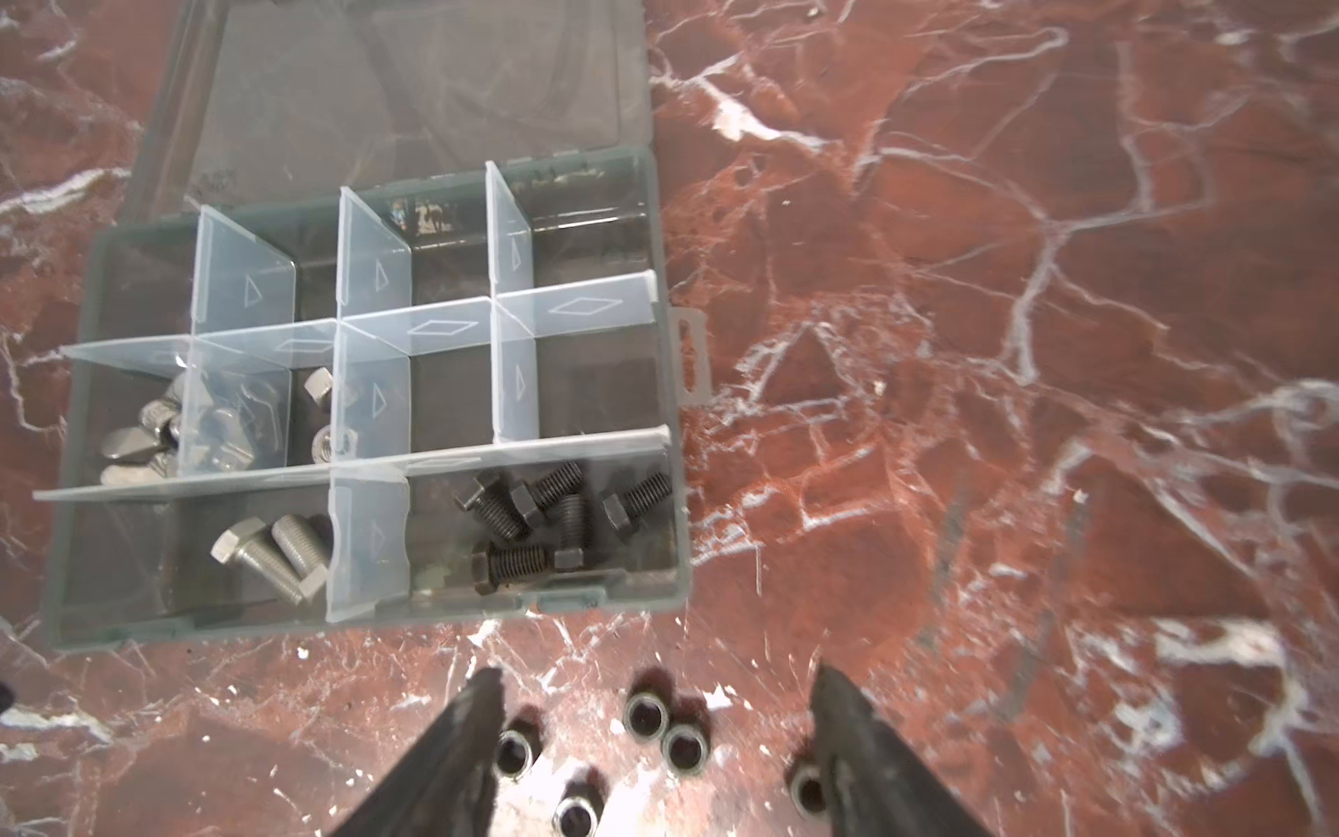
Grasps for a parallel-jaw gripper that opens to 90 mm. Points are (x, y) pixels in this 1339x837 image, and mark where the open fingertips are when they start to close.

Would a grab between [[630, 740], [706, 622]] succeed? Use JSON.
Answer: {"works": false, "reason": "blocked"}

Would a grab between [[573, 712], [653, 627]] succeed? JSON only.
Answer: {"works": false, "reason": "misses"}

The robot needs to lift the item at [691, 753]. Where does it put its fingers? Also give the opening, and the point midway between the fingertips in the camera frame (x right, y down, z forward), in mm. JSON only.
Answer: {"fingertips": [[642, 767], [691, 685]], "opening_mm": 42, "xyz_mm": [7, 136, 225]}

